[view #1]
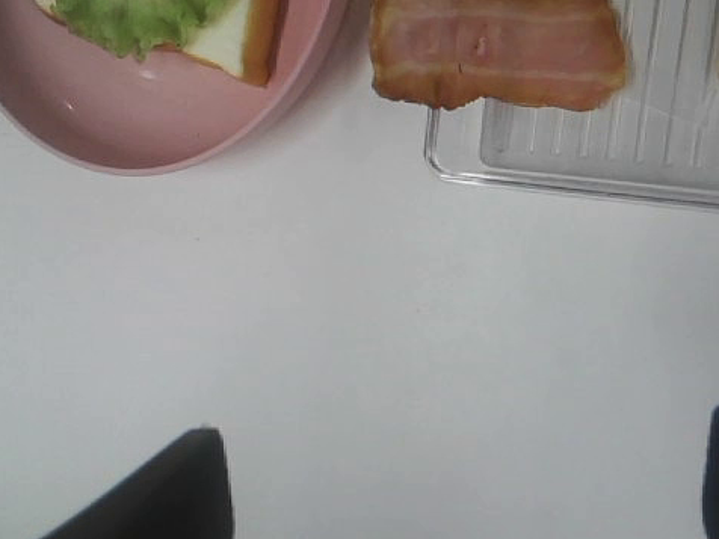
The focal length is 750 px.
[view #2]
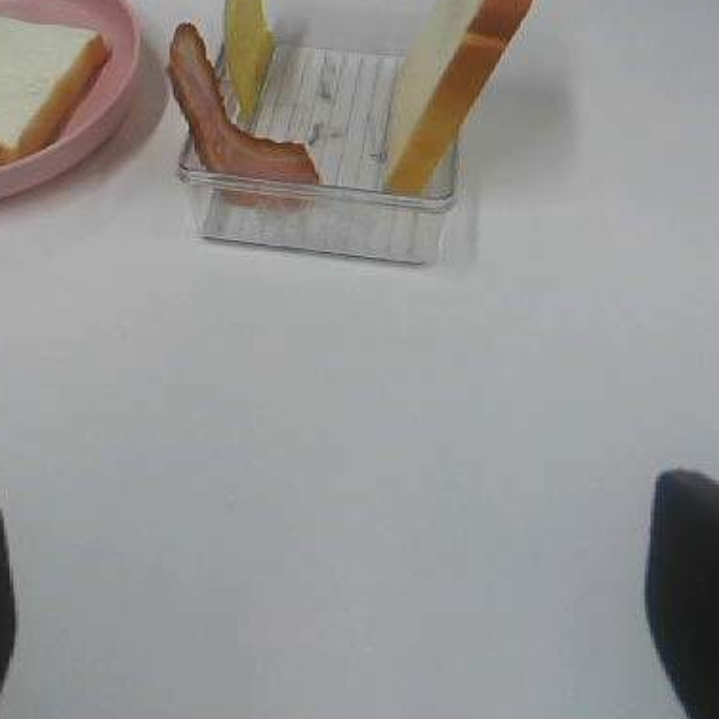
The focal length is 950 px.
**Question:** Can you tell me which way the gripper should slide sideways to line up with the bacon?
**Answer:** Left.

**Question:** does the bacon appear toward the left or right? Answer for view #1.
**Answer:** Right.

